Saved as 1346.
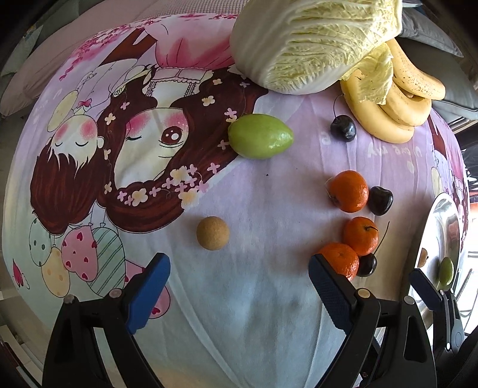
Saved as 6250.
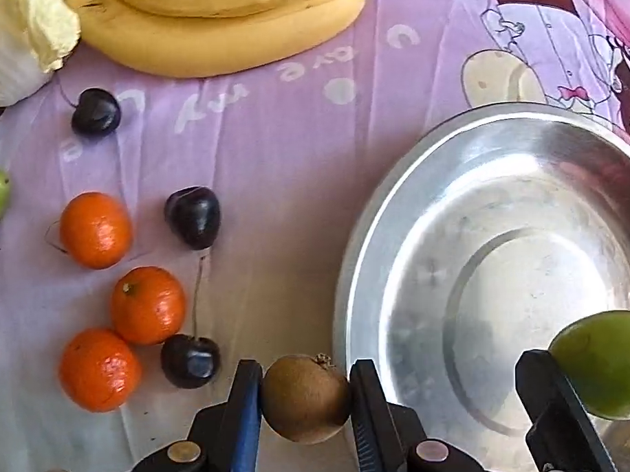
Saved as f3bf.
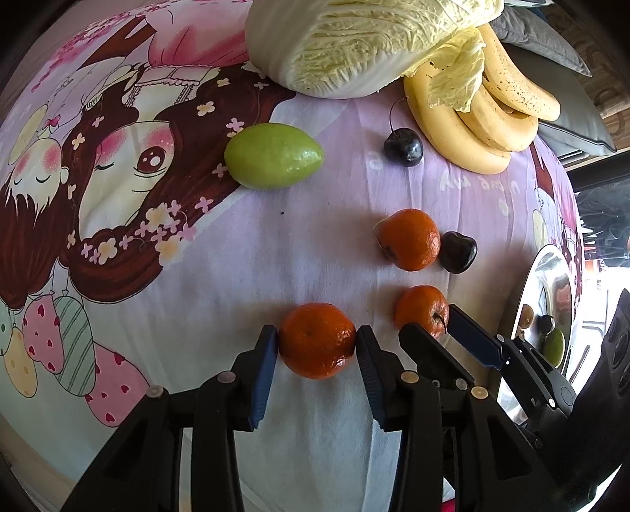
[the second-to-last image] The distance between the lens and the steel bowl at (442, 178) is 19.1 cm.
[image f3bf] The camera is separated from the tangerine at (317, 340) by 9.7 cm.
